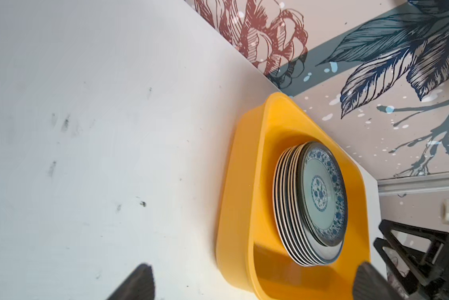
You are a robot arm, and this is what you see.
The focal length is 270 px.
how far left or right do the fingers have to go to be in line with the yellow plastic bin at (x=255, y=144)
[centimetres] 0.7 cm to the right
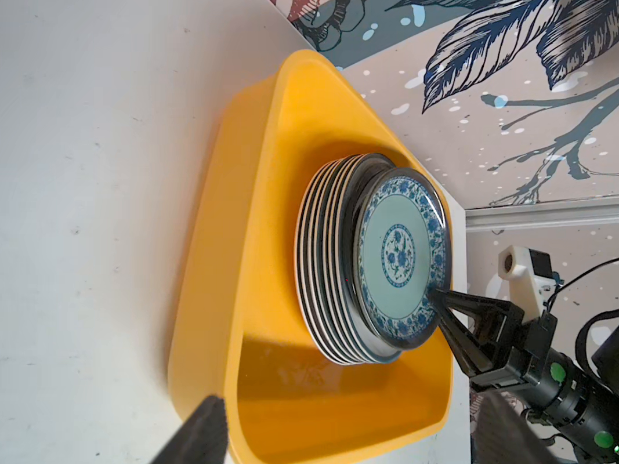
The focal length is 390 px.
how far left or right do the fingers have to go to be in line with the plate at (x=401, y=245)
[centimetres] 5.3 cm to the right
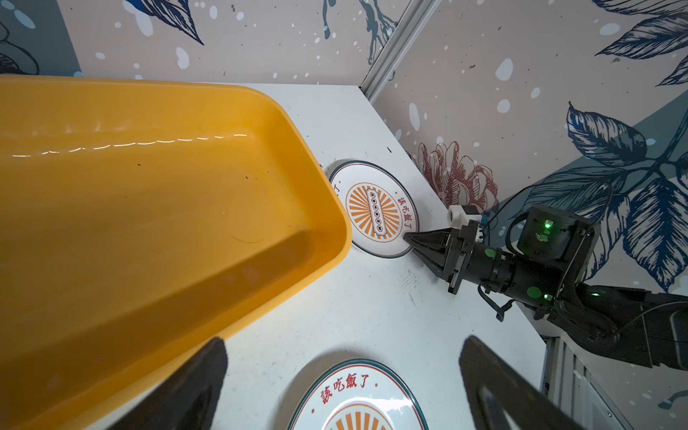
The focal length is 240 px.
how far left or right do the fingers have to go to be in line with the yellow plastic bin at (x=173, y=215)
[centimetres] 17.9 cm to the left
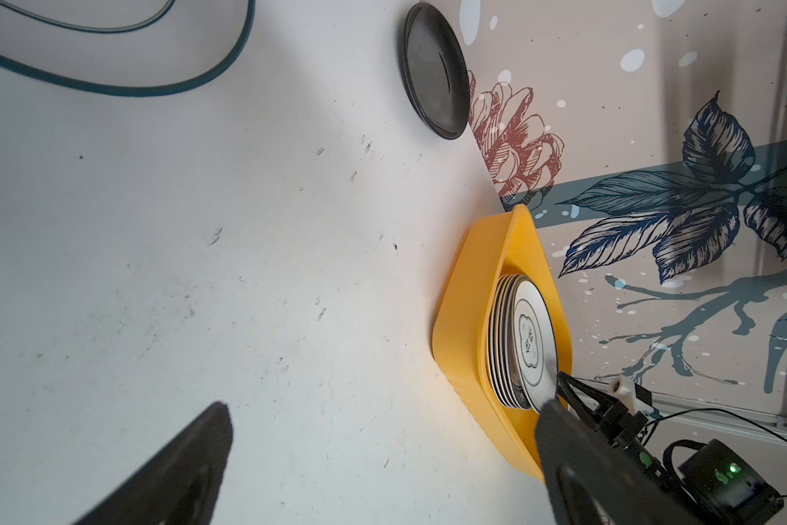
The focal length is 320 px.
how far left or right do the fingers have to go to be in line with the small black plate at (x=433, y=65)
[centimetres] 7.0 cm to the right
